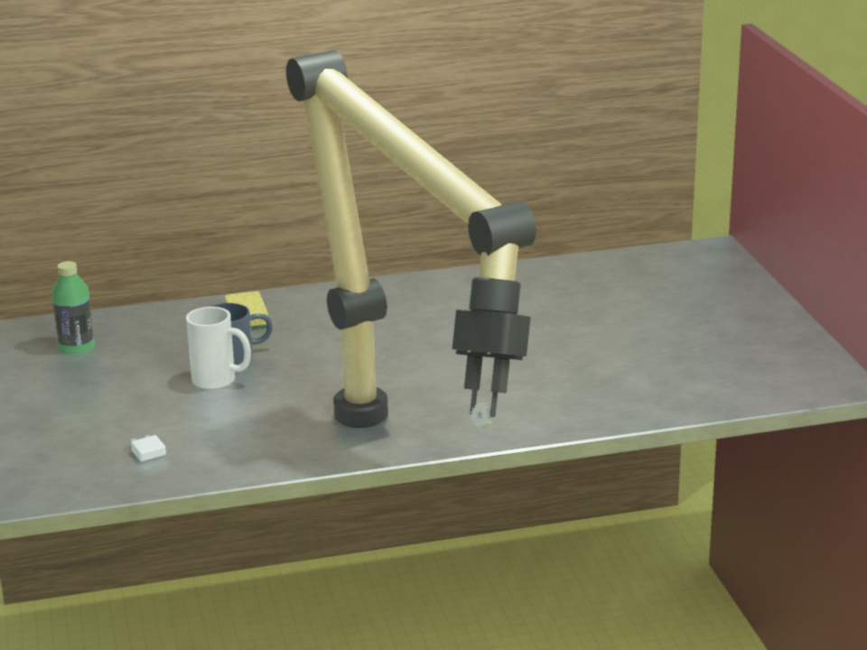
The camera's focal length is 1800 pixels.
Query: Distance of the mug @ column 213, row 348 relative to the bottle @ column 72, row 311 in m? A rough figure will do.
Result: 0.3 m
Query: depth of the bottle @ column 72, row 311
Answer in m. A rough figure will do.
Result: 3.0 m
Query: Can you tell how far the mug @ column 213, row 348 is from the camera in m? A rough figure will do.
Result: 2.9 m
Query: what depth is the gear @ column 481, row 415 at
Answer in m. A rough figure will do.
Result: 2.5 m
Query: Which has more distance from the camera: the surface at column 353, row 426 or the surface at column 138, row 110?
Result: The surface at column 138, row 110
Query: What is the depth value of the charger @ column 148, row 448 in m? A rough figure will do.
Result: 2.7 m
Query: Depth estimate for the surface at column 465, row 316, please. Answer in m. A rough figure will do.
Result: 2.4 m
